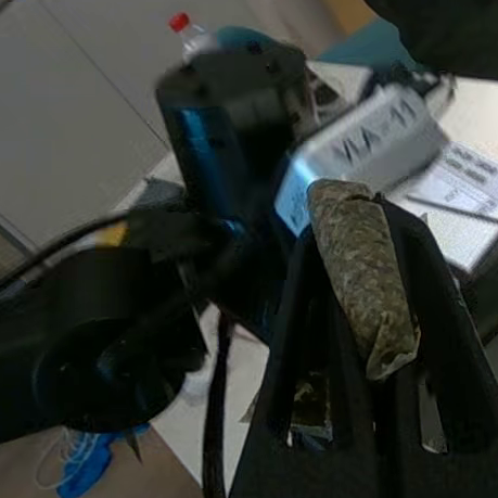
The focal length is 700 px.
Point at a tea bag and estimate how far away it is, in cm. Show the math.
Pixel: (362, 276)
Opposite edges: (332, 285), (398, 265)
Size in pixels = √((398 − 332)² + (285 − 265)²) = 69 px
True size ≈ 1.0 cm
Depth = focal length × true size / size in pixels = 700 × 1.0 / 69 = 10.1 cm
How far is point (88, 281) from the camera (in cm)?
25.9
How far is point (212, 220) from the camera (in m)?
0.270
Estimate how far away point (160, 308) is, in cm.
25.9
